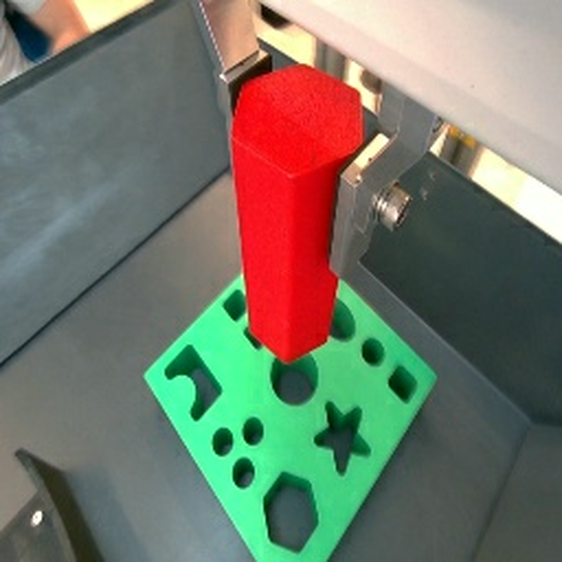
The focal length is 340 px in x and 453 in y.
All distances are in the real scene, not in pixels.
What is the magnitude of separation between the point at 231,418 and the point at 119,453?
0.467 feet

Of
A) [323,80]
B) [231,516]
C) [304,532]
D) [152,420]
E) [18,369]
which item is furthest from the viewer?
[18,369]

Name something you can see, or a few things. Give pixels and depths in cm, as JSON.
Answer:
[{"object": "green board", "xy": [196, 358], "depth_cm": 40.7}]

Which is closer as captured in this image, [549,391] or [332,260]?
[332,260]

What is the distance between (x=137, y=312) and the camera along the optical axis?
0.468 m

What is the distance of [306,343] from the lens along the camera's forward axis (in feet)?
0.579

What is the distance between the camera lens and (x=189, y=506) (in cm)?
36.4

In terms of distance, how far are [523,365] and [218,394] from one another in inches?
13.65

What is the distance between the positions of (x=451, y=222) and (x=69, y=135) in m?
0.452

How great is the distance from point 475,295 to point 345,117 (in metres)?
0.332

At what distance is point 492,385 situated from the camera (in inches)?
16.38

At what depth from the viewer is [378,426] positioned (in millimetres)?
350

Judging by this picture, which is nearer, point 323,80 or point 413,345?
point 323,80

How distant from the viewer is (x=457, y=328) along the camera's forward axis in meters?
0.421

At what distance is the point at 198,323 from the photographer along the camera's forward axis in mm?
404

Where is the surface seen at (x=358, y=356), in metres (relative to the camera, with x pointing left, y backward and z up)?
(-0.094, -0.383, -0.064)

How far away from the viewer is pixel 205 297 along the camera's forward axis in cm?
47.7

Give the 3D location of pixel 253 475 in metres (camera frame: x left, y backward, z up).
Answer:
(0.022, -0.361, -0.154)
